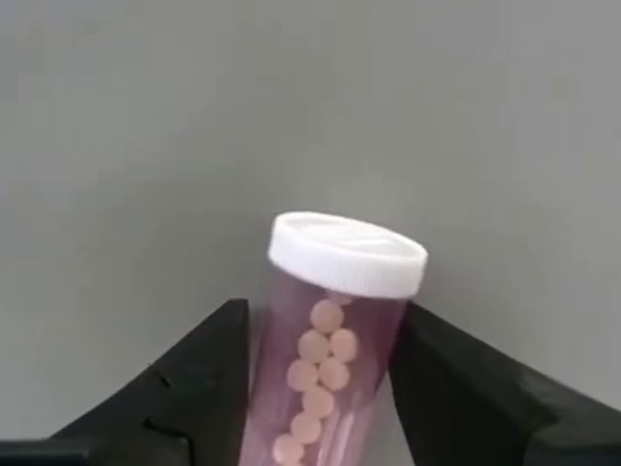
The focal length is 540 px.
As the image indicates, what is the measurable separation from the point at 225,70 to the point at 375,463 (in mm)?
90

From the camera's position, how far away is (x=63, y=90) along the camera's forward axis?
107mm

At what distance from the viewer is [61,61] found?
10.6 cm

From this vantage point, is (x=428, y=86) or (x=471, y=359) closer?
(x=471, y=359)

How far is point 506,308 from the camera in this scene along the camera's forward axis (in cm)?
11.4

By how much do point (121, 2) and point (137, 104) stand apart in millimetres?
20

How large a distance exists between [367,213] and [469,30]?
39mm

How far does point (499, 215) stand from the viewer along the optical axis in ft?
0.36

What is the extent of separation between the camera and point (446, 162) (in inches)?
4.27

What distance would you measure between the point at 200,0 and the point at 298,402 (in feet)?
0.26

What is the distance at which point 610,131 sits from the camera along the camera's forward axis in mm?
107

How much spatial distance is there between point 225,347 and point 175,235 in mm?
37

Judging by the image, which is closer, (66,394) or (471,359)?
(471,359)

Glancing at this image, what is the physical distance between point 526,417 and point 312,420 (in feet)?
0.14

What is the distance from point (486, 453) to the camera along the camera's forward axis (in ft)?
0.24

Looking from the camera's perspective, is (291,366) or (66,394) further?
(66,394)

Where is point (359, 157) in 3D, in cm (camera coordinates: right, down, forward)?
(0.9, -1.5, 10.9)

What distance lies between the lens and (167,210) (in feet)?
0.37

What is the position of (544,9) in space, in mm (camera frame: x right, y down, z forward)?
(43, -41, 103)

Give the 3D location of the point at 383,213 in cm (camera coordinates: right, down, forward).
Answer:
(1.5, -0.4, 11.1)

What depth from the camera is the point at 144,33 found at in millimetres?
105
